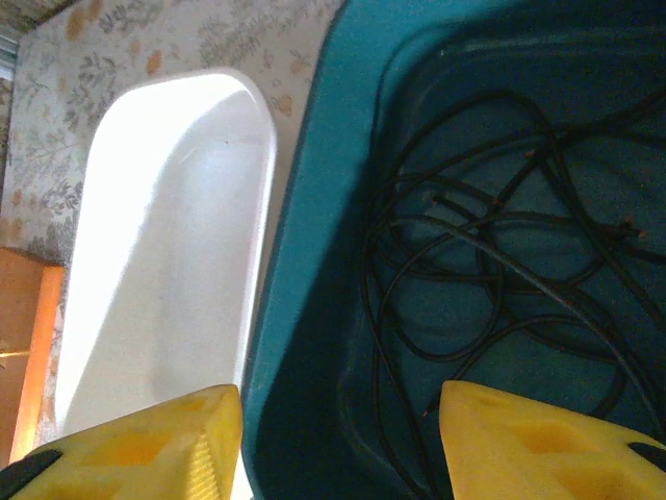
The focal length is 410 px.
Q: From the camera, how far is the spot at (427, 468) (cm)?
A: approximately 19.1 centimeters
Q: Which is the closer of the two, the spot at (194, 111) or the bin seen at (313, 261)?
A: the bin seen at (313, 261)
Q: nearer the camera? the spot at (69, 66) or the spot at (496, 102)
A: the spot at (496, 102)
